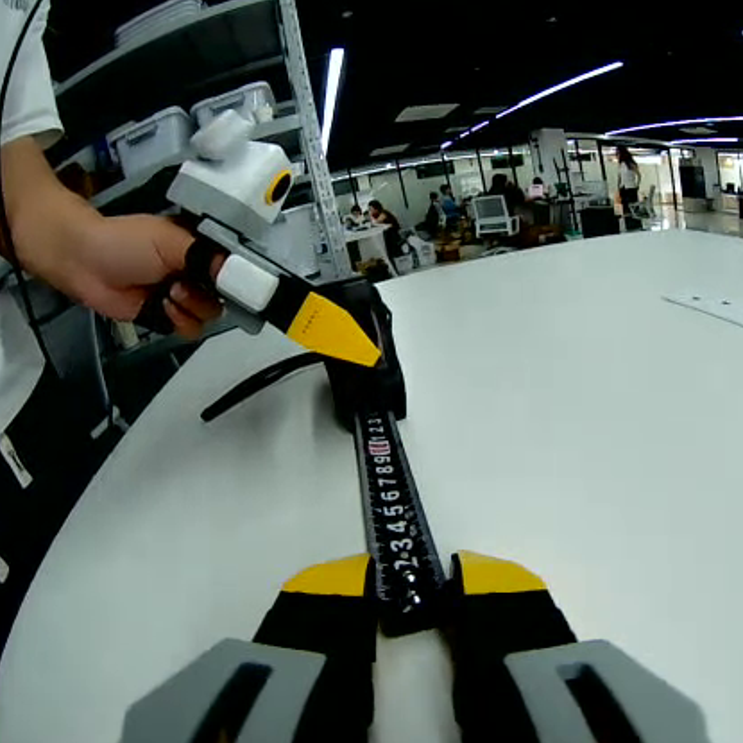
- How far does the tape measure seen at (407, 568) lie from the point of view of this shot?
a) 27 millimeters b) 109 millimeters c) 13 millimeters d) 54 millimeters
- b
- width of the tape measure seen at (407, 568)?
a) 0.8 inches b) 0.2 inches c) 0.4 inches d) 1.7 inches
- a
